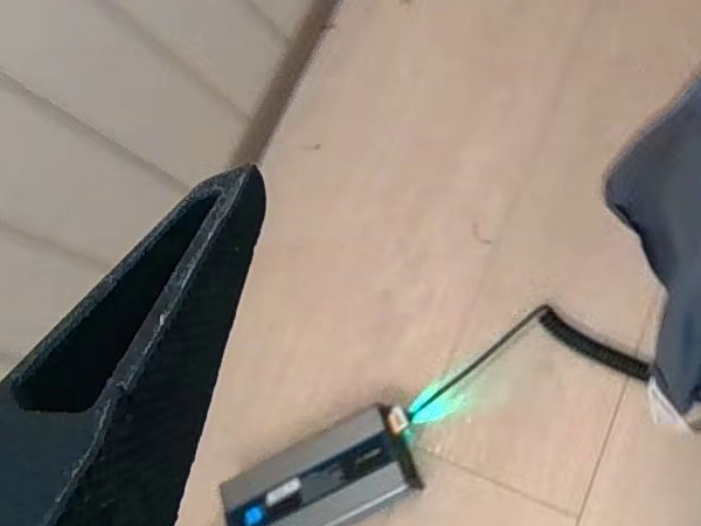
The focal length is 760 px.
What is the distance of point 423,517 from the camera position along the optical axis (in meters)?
0.860

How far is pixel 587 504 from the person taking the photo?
30.90 inches

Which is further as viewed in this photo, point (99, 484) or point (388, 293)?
point (388, 293)

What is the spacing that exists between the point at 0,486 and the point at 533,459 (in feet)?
2.652

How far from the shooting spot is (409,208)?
3.240 ft

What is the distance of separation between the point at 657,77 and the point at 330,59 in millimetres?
475

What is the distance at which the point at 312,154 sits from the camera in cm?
108.2

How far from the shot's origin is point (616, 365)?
0.810 meters

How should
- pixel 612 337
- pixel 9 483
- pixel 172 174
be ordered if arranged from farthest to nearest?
pixel 172 174 > pixel 612 337 > pixel 9 483

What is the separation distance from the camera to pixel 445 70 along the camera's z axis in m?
1.026

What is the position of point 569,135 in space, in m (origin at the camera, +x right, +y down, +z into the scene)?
(0.275, -0.160, 0.917)

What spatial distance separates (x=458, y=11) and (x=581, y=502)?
0.668m

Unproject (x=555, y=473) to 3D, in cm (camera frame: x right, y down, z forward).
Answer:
(22.3, 22.9, 80.8)

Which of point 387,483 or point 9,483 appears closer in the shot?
point 9,483

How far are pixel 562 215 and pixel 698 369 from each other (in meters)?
0.492

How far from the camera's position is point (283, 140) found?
3.652 ft

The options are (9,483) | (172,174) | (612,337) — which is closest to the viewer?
(9,483)

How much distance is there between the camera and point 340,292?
0.997 m

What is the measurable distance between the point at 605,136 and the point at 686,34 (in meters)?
0.169

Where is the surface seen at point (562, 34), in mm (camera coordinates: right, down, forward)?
(281, -304, 962)

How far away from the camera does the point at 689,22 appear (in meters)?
0.888

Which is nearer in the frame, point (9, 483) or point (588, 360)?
point (9, 483)

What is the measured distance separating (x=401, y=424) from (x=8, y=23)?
22.90 inches
